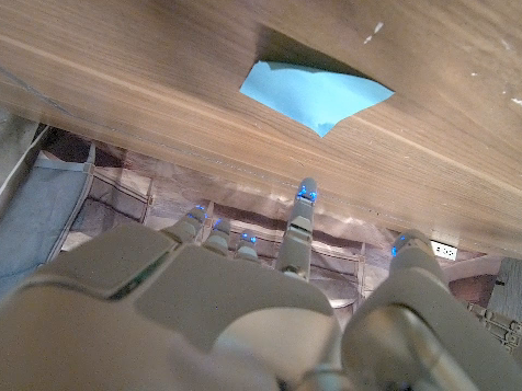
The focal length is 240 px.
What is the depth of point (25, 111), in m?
0.512
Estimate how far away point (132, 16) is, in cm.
13.7
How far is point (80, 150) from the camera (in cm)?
65.6
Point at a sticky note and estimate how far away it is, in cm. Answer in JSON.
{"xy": [316, 94], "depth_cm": 15.2}
